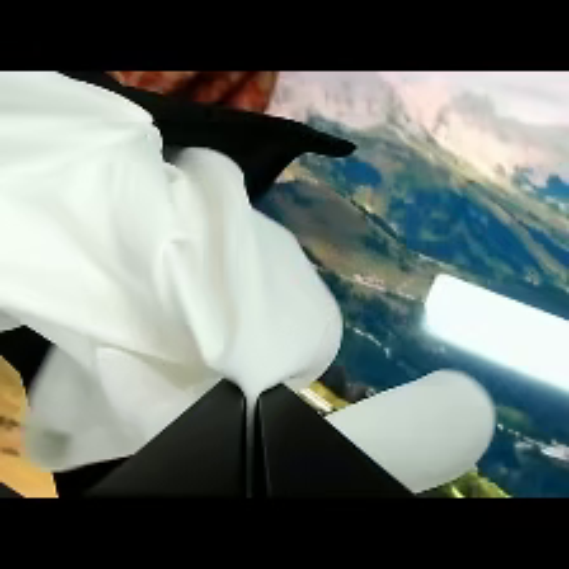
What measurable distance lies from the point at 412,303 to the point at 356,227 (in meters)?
0.09

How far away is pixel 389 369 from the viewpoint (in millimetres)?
499

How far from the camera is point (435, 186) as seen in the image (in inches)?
21.49

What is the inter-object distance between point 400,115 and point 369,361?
10.00 inches

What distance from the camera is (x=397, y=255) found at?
533 mm

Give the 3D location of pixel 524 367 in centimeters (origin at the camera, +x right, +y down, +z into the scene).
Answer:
(22.5, 4.1, 47.4)

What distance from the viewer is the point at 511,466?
0.45 meters

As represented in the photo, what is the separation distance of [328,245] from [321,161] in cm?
9.3

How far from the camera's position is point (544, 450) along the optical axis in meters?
0.45

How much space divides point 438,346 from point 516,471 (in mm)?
114

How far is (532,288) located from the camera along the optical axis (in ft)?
1.62

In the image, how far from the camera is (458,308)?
0.50m

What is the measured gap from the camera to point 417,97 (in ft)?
1.91

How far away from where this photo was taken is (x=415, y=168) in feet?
1.83

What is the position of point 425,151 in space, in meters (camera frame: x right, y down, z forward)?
(0.171, -0.158, 0.560)

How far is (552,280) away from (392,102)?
9.24 inches

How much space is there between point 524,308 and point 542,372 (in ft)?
0.18

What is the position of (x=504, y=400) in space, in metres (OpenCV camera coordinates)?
(0.206, 0.067, 0.468)
